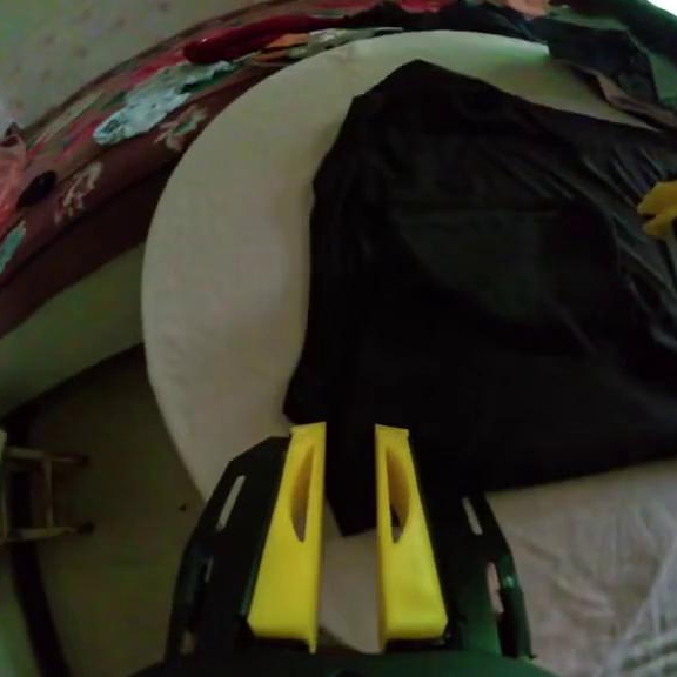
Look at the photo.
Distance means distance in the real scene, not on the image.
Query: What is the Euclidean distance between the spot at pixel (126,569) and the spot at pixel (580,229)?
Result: 159.6 cm
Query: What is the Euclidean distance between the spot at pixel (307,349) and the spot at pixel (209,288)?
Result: 12.2 cm
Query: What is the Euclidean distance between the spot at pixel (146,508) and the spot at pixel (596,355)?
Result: 138.0 cm
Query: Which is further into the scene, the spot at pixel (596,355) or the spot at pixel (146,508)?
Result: the spot at pixel (146,508)
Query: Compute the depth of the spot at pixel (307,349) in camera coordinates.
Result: 24.5 cm
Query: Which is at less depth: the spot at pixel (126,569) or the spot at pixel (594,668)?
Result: the spot at pixel (594,668)
